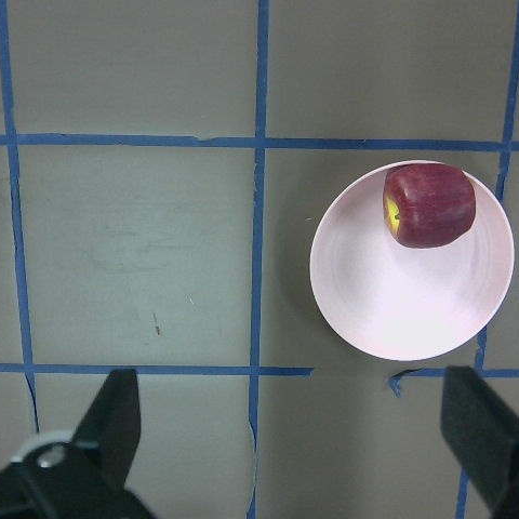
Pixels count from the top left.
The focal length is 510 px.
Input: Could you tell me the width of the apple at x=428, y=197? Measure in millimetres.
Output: Around 78 mm, I'd say.
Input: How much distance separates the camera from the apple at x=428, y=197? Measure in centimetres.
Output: Estimated at 42.1 cm.
